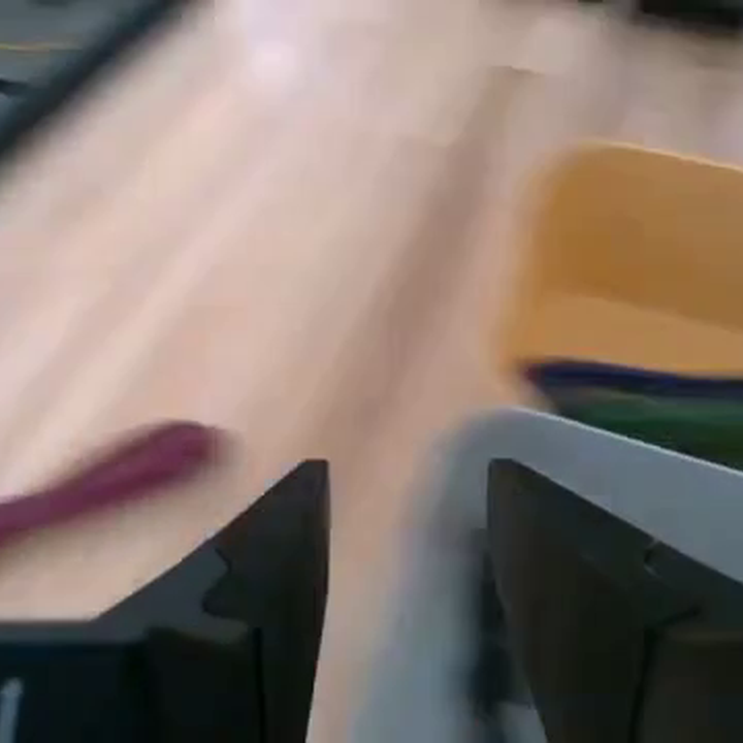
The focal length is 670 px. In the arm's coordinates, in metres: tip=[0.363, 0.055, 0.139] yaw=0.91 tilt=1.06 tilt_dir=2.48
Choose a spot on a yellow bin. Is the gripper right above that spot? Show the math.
Yellow bin: pixel (706, 267)
Spot straight below the gripper: (381, 722)
Error right in the image ≈ 0.147 m
Error up in the image ≈ 0.174 m
Image right, in the arm's axes = (cos(yaw), sin(yaw)) = (cos(0.91), sin(0.91)) = (0.614, 0.790)
Image up, in the arm's axes = (-sin(yaw), cos(yaw)) = (-0.790, 0.614)
Move = error right × image right + error up × image up = 0.147 × (0.614, 0.790) + 0.174 × (-0.790, 0.614) = (-0.047, 0.223) m
New position = tip + move = (0.363, 0.055) + (-0.047, 0.223) = (0.316, 0.278) m
Length of the move = √((-0.047)² + 0.223²) = 0.228 m
Lined up (within 0.02 m)? 0.228 ≥ 0.02, so no
